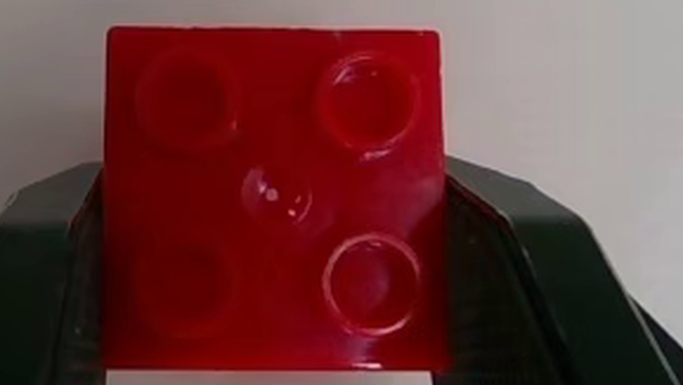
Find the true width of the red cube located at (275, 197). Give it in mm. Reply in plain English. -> The real-world width of the red cube located at (275, 197) is close to 31 millimetres.
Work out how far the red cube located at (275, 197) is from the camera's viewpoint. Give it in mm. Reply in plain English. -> The red cube located at (275, 197) is at a depth of 84 millimetres.
